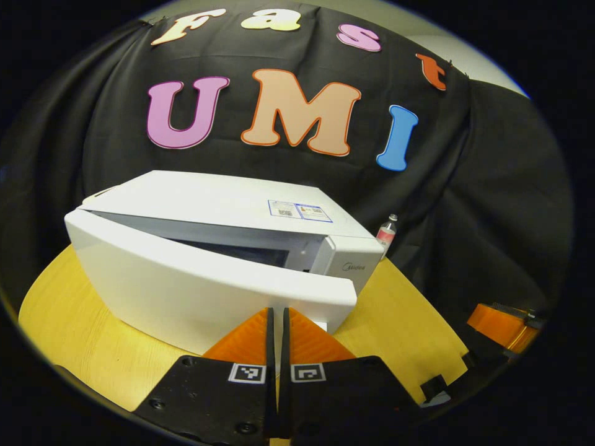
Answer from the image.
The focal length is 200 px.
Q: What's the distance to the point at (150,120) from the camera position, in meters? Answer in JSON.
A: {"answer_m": 0.455}
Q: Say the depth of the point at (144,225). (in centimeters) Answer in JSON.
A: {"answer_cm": 16.7}
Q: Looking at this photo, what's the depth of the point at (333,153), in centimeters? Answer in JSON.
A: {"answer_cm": 60.9}
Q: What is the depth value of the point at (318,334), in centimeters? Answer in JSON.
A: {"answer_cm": 10.0}
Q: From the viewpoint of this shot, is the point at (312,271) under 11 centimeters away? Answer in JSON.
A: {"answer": false}
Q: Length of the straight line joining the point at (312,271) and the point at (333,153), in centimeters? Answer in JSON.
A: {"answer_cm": 50.2}
